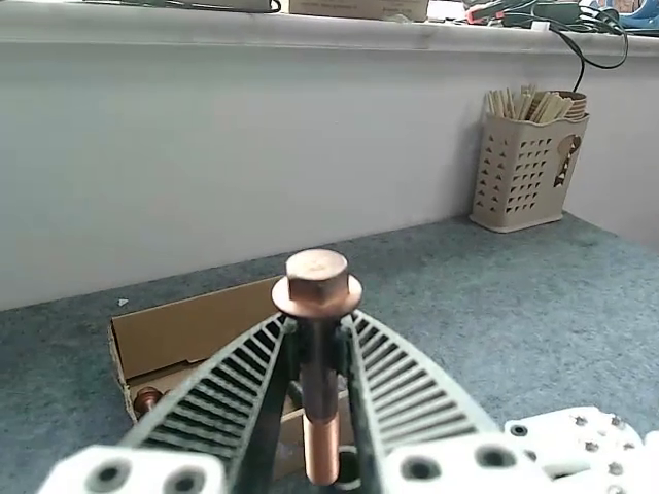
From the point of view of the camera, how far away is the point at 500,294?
1.704ft

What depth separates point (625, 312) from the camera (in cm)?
49.9

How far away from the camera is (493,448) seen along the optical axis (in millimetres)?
77

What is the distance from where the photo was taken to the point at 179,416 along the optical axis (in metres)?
0.089

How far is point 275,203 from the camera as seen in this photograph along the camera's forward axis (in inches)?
21.56

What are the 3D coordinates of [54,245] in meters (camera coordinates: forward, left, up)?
(0.451, 0.266, 0.001)

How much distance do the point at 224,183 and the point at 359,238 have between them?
0.678 ft

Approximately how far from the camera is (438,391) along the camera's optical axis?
93mm

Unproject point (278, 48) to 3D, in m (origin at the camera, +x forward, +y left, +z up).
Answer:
(0.475, 0.052, 0.202)

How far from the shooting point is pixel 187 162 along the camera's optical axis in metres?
0.479

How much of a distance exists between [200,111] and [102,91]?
8.8cm

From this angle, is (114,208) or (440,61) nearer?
(114,208)

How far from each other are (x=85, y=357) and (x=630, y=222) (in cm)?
98.1

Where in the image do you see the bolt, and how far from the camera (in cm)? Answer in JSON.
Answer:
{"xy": [321, 391], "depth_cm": 13.2}

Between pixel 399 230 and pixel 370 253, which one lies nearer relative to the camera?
pixel 370 253

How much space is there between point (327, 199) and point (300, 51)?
175 millimetres

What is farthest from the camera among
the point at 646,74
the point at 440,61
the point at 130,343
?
the point at 646,74

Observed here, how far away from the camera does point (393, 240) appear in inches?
24.82
